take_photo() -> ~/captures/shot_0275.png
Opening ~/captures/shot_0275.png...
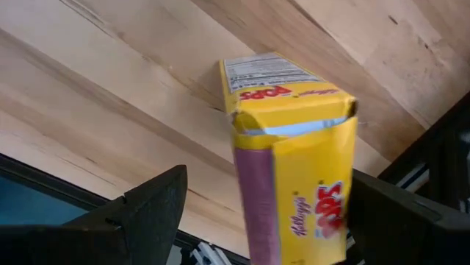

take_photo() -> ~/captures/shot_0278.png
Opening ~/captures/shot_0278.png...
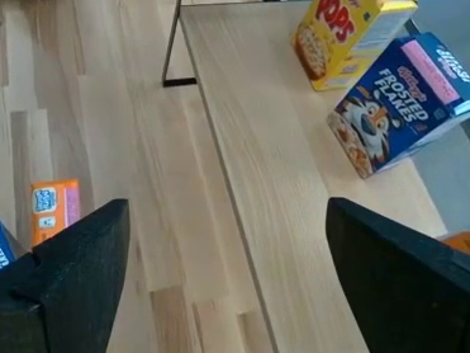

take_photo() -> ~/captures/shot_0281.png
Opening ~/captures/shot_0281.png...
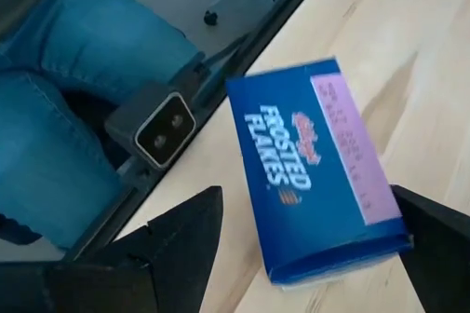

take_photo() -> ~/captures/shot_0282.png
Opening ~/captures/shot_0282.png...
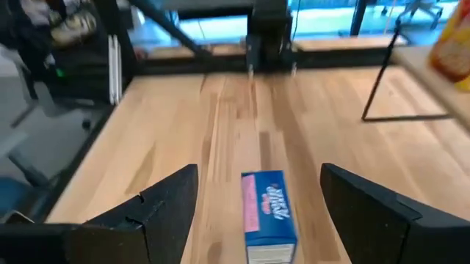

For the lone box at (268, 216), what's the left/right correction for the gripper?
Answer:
right: 13 mm
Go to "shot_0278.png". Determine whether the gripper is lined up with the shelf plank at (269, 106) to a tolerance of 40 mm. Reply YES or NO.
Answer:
NO
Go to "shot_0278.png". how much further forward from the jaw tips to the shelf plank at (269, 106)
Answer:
306 mm
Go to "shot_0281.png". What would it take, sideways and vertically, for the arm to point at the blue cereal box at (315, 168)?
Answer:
right: 1 mm, up: 17 mm
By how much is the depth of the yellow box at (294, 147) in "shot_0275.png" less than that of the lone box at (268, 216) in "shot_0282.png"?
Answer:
130 mm
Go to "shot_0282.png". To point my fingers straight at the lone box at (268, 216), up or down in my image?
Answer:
down
